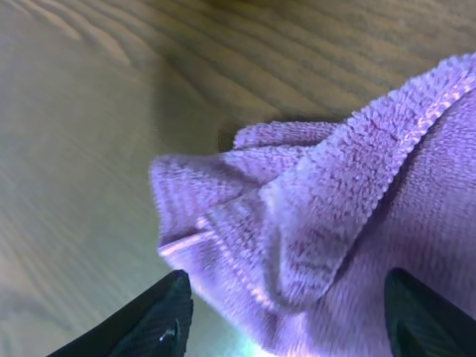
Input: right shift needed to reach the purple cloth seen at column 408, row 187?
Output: Yes
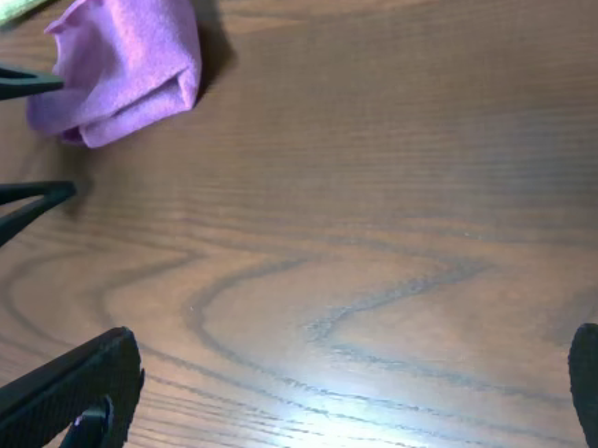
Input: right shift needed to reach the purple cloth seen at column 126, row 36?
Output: No
